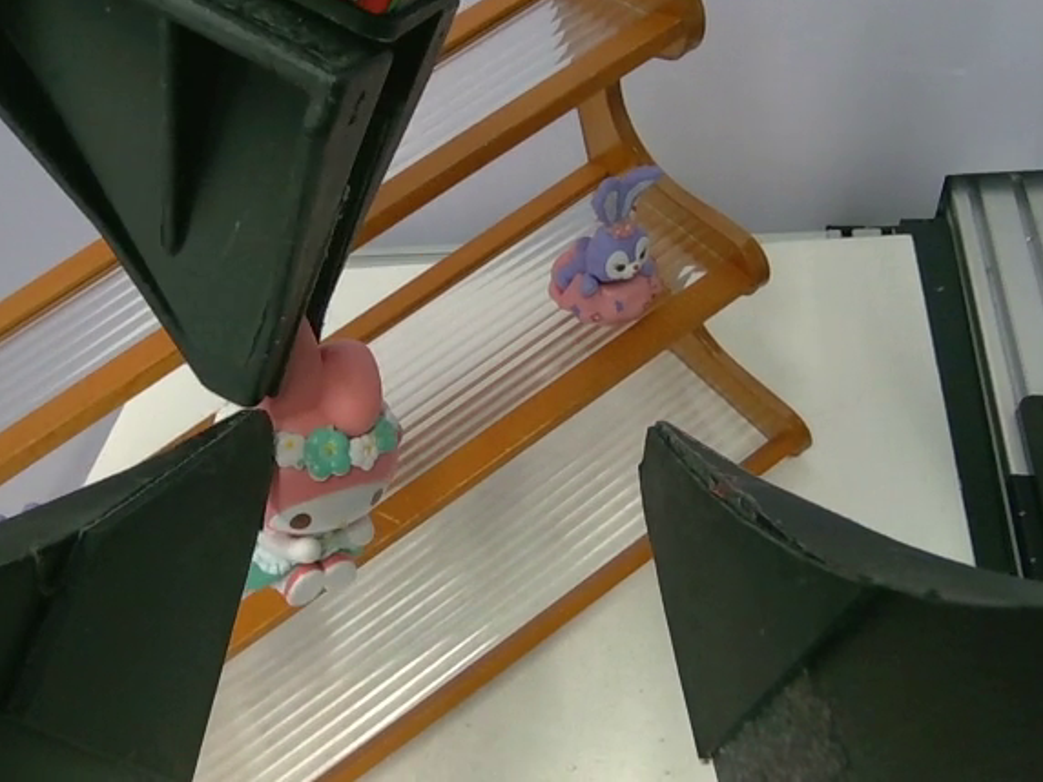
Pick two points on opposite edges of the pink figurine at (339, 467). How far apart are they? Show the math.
Real size ≈ 2.7 cm
Endpoints: (278, 462), (393, 472)
Size in pixels = √((393 - 278)² + (472 - 462)²) = 115 px
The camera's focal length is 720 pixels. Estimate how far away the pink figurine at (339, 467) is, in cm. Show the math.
Depth = focal length × real size / size in pixels = 720 × 2.7 / 115 = 16.9 cm
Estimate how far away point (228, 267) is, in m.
0.13
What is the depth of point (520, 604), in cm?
47.4
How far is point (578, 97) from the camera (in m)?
0.30
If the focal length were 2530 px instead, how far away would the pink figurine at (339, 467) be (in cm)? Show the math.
Depth = focal length × real size / size in pixels = 2530 × 2.7 / 115 = 59.4 cm
